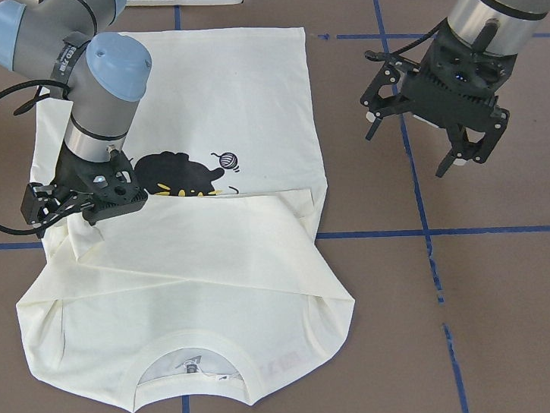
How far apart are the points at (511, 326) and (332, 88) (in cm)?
48.8
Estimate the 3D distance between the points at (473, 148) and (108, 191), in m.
0.427
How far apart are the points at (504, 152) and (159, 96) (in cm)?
61.7
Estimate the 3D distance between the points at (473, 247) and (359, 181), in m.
0.207
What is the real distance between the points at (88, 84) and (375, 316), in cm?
54.0
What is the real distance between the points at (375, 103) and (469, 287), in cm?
39.7
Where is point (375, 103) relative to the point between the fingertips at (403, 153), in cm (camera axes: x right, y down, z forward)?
-4.3, -5.7, -2.8
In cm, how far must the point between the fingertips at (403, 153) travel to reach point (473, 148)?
7.8
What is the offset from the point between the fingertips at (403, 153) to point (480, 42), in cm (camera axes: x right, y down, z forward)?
1.3, -9.6, -15.7
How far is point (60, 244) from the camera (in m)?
0.804
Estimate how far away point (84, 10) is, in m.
0.657
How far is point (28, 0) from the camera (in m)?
0.702
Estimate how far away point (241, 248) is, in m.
0.826
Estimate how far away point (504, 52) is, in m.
0.478
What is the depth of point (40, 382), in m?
0.735
